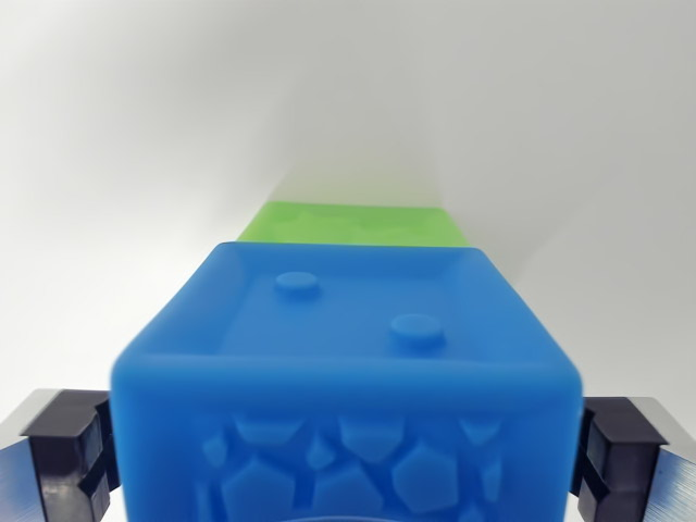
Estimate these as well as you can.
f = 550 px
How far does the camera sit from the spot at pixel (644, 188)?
15.8 cm
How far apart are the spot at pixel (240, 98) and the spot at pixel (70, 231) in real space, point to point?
6.4 cm
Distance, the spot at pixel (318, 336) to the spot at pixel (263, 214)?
8.0 cm
